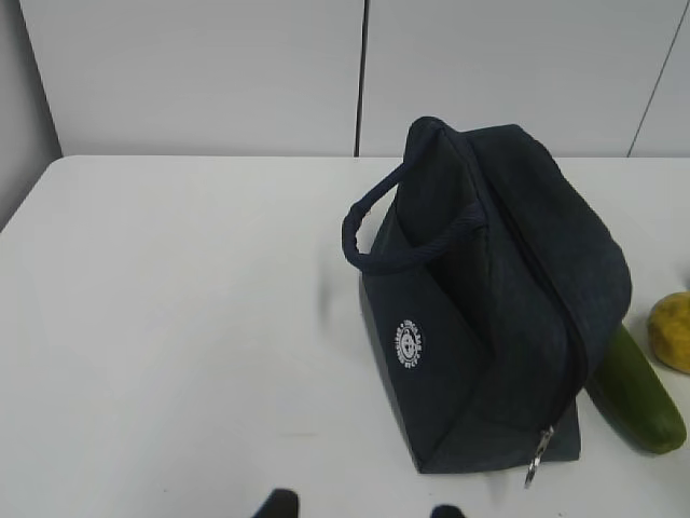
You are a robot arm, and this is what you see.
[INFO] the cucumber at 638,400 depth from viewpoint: 40.9 cm.
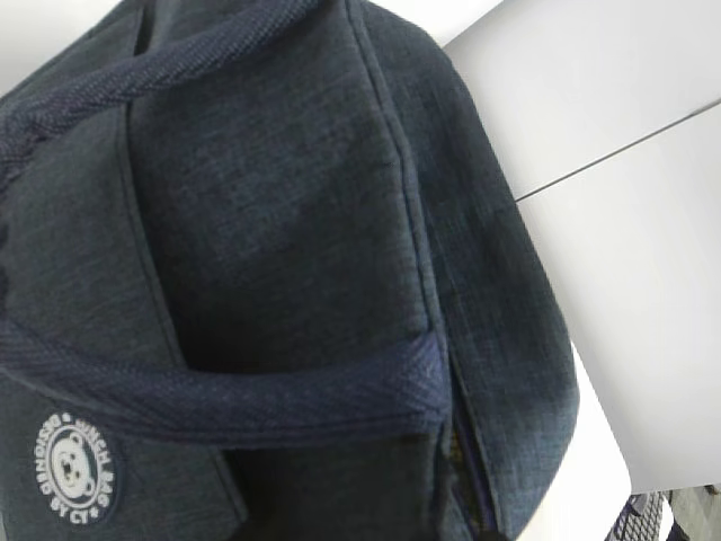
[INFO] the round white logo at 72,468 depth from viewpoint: 15.9 cm.
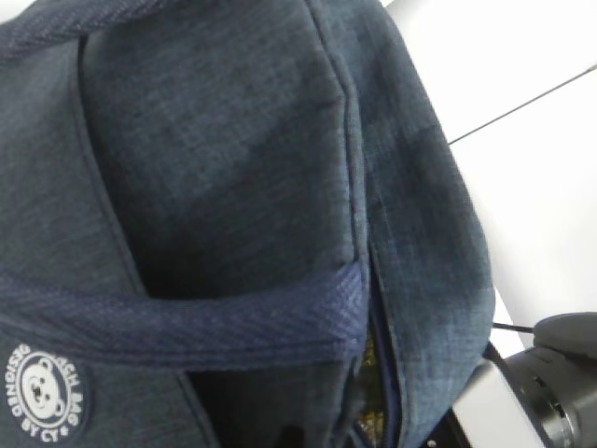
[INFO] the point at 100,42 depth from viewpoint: 13.9 cm.
